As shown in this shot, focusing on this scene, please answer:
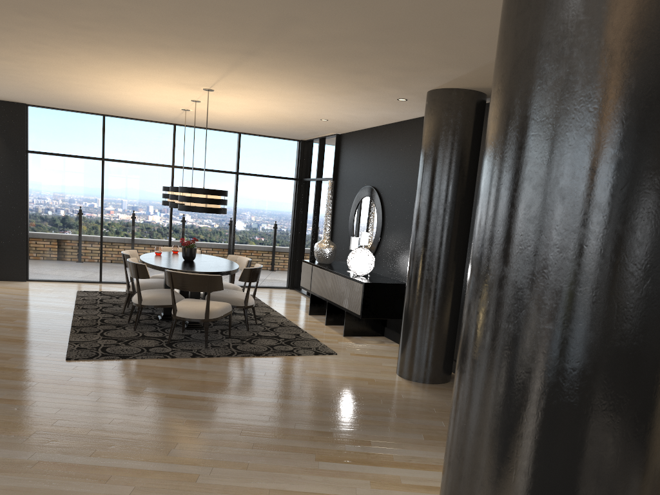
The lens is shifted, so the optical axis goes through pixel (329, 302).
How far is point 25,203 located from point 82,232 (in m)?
0.92

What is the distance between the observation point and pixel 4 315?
6741 millimetres

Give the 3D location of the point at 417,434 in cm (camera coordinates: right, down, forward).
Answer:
(65, 98, 422)

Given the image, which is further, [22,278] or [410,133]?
[22,278]

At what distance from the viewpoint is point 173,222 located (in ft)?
32.2

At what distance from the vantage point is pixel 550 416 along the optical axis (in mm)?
1372

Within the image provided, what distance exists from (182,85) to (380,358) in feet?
11.9

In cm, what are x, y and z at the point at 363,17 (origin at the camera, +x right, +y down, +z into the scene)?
(20, -170, 341)

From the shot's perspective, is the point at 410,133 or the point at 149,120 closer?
the point at 410,133

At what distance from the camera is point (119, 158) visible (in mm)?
9336

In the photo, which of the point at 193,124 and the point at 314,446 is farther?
the point at 193,124

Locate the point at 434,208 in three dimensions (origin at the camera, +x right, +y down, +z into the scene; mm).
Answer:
(963, -865, 5261)

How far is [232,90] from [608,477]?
5.69 m

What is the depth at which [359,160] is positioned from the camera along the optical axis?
27.1ft

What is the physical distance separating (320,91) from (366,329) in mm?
2984

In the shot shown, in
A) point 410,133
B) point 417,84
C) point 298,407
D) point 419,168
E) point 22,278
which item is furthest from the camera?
point 22,278

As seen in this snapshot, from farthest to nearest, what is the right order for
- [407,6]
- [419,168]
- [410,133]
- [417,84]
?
[410,133] > [419,168] > [417,84] > [407,6]

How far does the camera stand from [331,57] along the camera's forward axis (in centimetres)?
437

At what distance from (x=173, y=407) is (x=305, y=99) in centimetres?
371

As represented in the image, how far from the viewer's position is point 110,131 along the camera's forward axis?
30.2ft

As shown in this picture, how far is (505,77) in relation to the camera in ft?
4.59

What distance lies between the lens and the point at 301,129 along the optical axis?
28.8ft

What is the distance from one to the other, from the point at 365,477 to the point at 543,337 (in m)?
2.36
